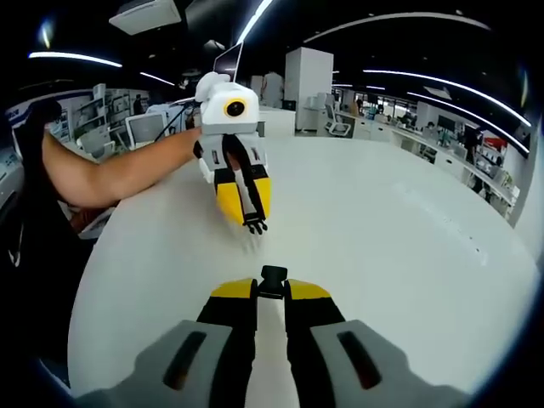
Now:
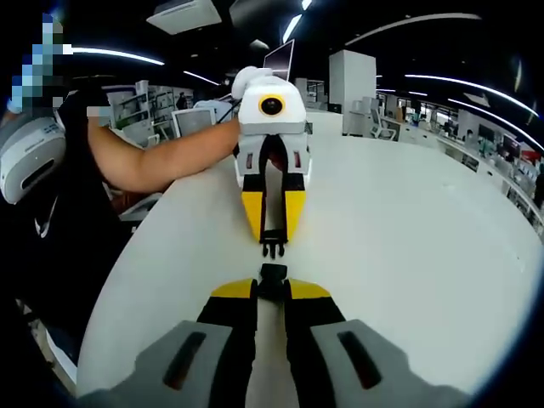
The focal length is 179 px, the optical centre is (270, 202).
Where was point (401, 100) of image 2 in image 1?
[358, 94]
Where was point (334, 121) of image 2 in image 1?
[287, 120]
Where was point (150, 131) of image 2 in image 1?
[107, 138]
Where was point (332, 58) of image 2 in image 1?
[289, 55]
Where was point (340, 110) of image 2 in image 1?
[294, 107]
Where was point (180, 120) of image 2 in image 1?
[133, 126]
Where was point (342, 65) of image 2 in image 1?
[298, 62]
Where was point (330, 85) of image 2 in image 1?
[285, 82]
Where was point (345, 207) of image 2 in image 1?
[272, 220]
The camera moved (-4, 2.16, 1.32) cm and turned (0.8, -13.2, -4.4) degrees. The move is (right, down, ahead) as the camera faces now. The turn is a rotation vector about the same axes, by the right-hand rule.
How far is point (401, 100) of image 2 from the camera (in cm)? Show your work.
In image 1: (358, 94)
Lens distortion: too large to triangulate
Estimated depth ≈ 342.2 cm
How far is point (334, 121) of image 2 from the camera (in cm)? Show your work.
In image 1: (287, 120)
Lens distortion: too large to triangulate
Estimated depth ≈ 187.6 cm
